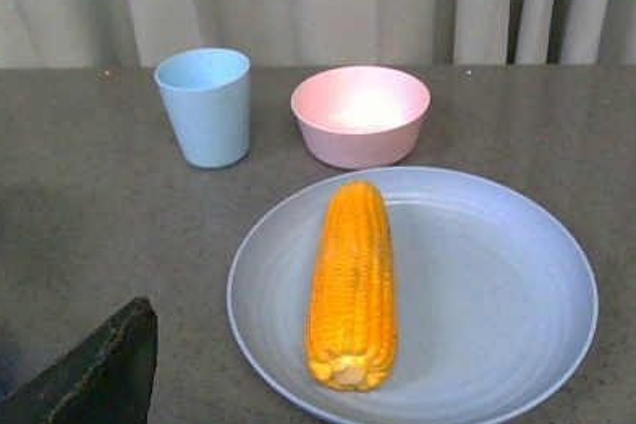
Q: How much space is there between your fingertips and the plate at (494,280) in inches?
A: About 13.1 inches.
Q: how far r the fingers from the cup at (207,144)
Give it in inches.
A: It's 17.7 inches.
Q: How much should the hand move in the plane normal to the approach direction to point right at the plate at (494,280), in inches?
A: You'd move 2.9 inches right and 8.1 inches down.
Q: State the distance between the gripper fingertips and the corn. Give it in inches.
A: Close to 9.8 inches.
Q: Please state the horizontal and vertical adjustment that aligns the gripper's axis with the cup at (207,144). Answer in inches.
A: Go 5.5 inches left and 7.0 inches down.
